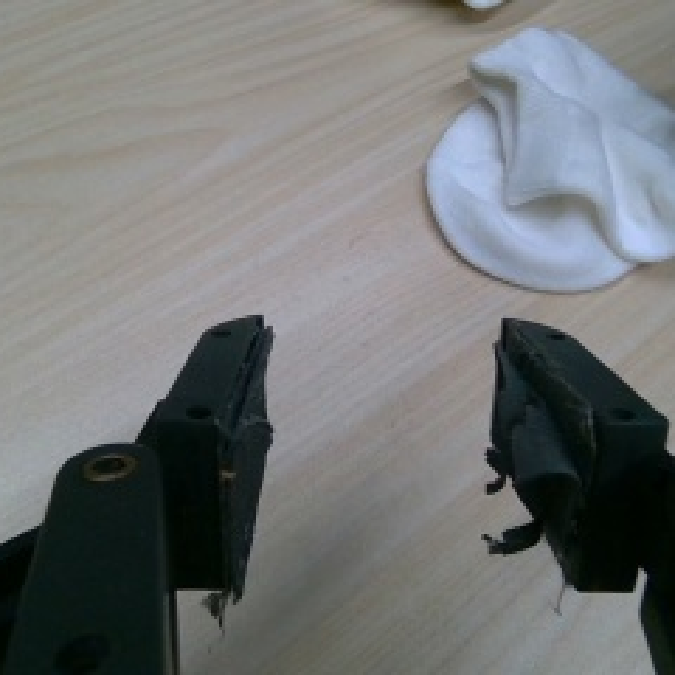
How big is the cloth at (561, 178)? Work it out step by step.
True span ~ 8.2 cm
Opposite edges: (468, 110), (667, 257)
Span in pixels = sqrt((667 - 468)**2 + (257 - 110)**2) = 247 px
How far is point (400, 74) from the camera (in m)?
0.224
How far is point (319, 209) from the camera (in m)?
0.183
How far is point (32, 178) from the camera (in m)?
0.178
